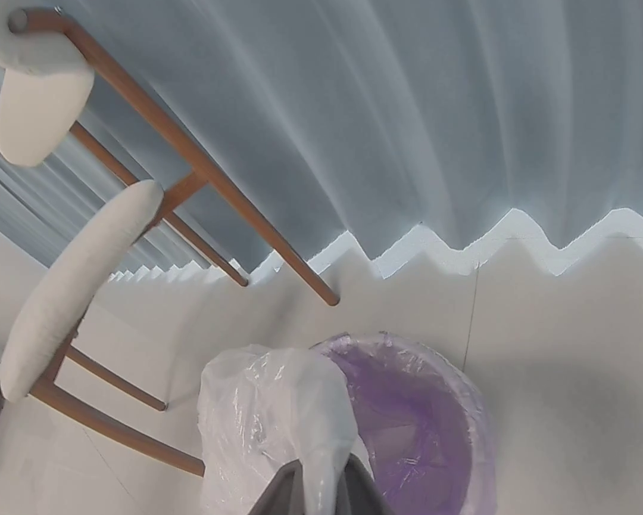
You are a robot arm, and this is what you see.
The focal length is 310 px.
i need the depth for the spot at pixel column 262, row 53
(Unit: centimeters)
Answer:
42.3 centimeters from the camera.
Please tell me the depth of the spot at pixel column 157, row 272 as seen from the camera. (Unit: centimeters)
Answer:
About 125.2 centimeters from the camera.
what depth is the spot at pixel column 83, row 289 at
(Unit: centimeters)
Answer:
The camera is 31.5 centimeters from the spot at pixel column 83, row 289.
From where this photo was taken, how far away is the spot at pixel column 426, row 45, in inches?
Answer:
Approximately 13.9 inches.
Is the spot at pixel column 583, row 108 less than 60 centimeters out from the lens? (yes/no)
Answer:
Yes.
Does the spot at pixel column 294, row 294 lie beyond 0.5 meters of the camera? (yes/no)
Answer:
Yes.
